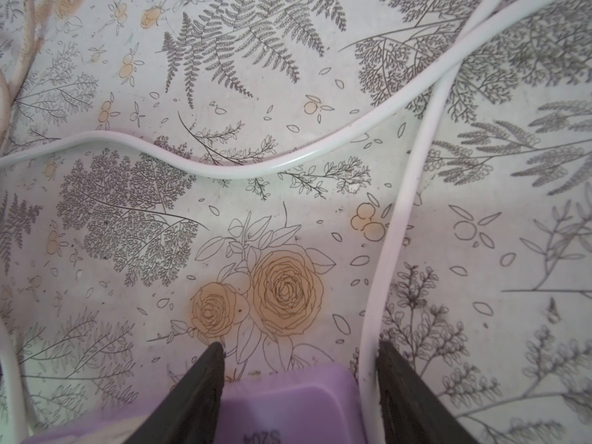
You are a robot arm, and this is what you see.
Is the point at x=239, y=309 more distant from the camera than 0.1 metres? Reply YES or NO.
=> YES
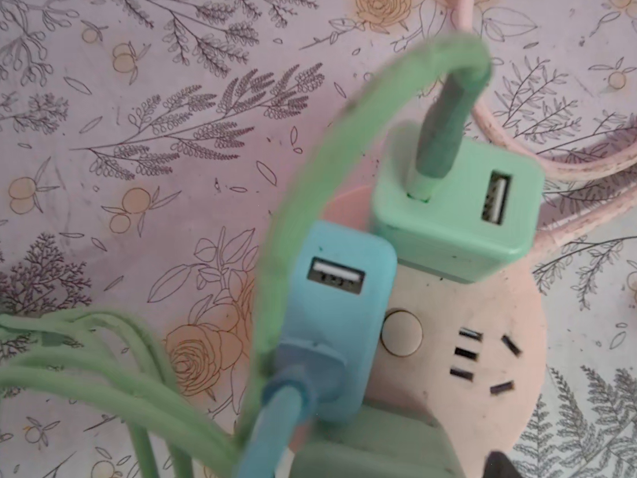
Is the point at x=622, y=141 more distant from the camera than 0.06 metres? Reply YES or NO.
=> YES
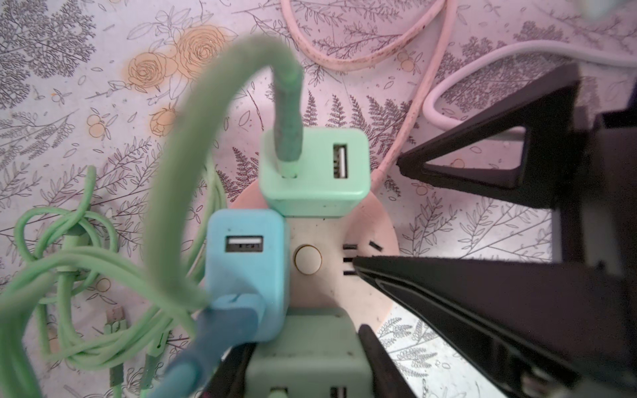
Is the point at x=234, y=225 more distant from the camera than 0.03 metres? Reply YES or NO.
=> YES
